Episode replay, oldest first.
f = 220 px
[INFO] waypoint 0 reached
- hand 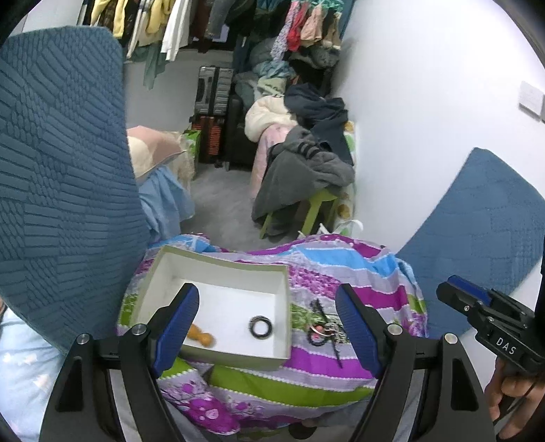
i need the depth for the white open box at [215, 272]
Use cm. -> 41.1 centimeters
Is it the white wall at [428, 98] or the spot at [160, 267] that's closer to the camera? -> the spot at [160, 267]
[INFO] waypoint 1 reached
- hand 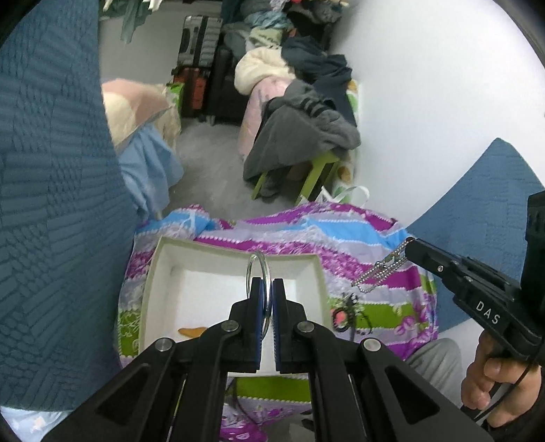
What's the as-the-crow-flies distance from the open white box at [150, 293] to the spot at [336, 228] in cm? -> 45.4 centimeters
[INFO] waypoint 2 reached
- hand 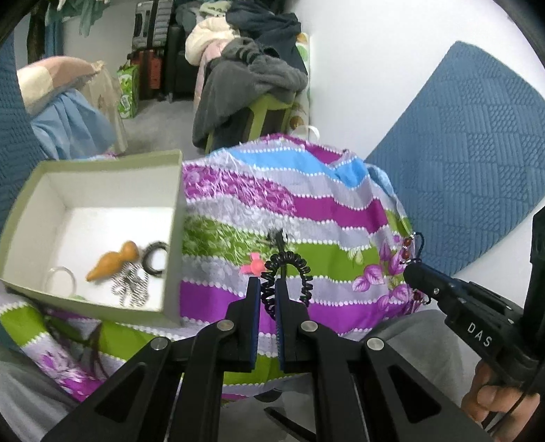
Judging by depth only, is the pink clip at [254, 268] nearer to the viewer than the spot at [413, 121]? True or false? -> true
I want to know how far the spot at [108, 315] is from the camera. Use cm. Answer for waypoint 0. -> 26.6 centimeters
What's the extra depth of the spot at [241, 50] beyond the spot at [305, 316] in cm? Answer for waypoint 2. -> 50.0 centimeters
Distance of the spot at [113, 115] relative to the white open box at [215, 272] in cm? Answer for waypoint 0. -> 35.8 centimeters
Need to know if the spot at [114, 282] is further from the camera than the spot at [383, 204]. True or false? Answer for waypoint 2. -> false
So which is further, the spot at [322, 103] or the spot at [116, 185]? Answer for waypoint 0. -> the spot at [322, 103]
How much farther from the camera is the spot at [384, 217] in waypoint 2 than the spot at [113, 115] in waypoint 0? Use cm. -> 13.7 centimeters
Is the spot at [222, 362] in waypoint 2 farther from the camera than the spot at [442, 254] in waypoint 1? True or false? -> false
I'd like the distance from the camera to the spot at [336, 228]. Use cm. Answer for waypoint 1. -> 54.5 centimeters
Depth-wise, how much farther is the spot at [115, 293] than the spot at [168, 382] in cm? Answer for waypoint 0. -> 9.3 centimeters
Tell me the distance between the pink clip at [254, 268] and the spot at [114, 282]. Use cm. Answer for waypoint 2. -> 19.5 centimeters
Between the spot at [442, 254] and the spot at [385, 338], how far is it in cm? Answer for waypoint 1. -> 37.1 centimeters
